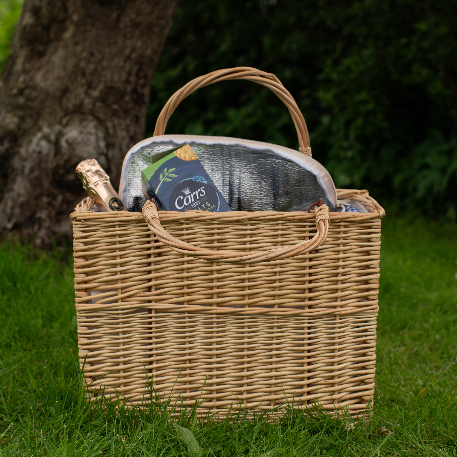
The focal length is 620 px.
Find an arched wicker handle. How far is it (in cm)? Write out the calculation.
Location: (236, 255)
Endpoints: (156, 237), (321, 242)
Size in the image = √((321 - 156)² + (242 - 237)²) = 165 px
Actual size ≈ 21.3 cm
Distance = focal length × actual size / size in the image = 620 × 21.3 / 165 = 80.0 cm
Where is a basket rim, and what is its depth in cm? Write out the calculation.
Location: (241, 216)
Endpoints: (70, 216), (383, 209)
Size in the image = √((383 - 70)² + (216 - 209)²) = 313 px
Actual size ≈ 42.5 cm
Distance = focal length × actual size / size in the image = 620 × 42.5 / 313 = 84.2 cm
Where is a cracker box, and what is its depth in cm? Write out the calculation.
Location: (181, 183)
Endpoints: (149, 166), (231, 209)
Size in the image = √((231 - 149)² + (209 - 166)²) = 93 px
Actual size ≈ 13.5 cm
Distance = focal length × actual size / size in the image = 620 × 13.5 / 93 = 90.0 cm
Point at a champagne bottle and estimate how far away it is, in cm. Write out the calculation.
Location: (98, 186)
Endpoints: (82, 161), (116, 210)
Size in the image = √((116 - 82)² + (210 - 161)²) = 60 px
Actual size ≈ 9.2 cm
Distance = focal length × actual size / size in the image = 620 × 9.2 / 60 = 95.1 cm
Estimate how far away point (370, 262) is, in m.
0.894
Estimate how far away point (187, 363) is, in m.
0.875
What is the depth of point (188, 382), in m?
0.878
